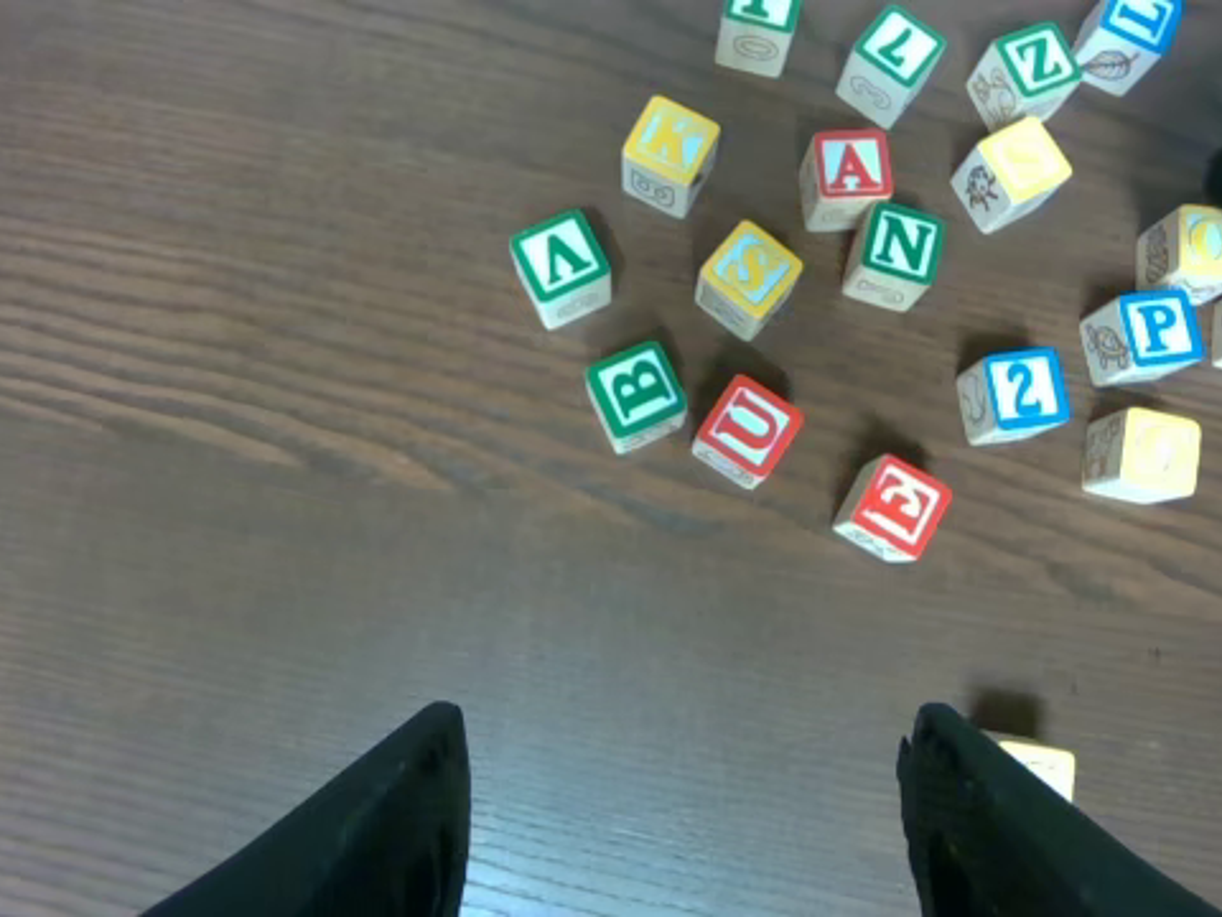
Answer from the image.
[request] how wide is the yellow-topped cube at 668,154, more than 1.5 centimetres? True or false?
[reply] True.
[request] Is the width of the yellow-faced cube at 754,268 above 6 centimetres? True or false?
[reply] False.
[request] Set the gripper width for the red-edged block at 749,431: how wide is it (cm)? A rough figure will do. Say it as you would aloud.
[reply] Three centimetres.
